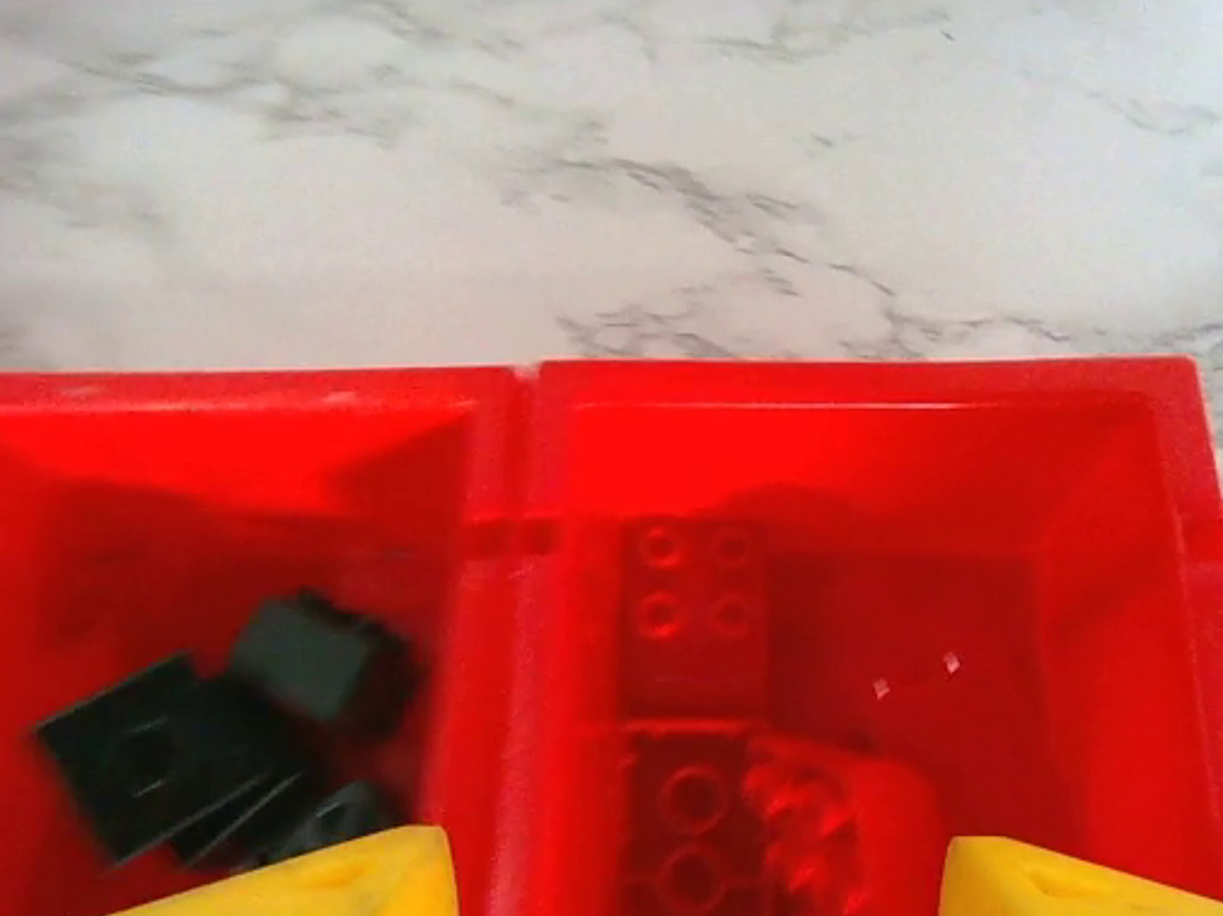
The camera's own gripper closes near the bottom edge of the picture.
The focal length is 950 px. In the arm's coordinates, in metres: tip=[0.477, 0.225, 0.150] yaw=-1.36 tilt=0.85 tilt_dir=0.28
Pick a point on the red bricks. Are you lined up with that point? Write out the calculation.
Red bricks: at (731, 868)
Where the gripper would land if lowered straight down: (743, 909)
Gap right in the picture ≈ -0.002 m
Gap up in the picture ≈ 0.008 m
Picture right, in the arm's axes = (cos(yaw), sin(yaw)) = (cos(-1.36), sin(-1.36)) = (0.209, -0.978)
Picture up, in the arm's axes = (-sin(yaw), cos(yaw)) = (0.978, 0.209)
Move = gap right × picture right + gap up × picture up = -0.002 × (0.209, -0.978) + 0.008 × (0.978, 0.209) = (0.007, 0.004) m
Goal = tip + move = (0.477, 0.225) + (0.007, 0.004) = (0.484, 0.229) m
Distance to move = √(0.007² + 0.004²) = 0.008 m
Lined up (within 0.02 m)? 0.008 < 0.02, so yes
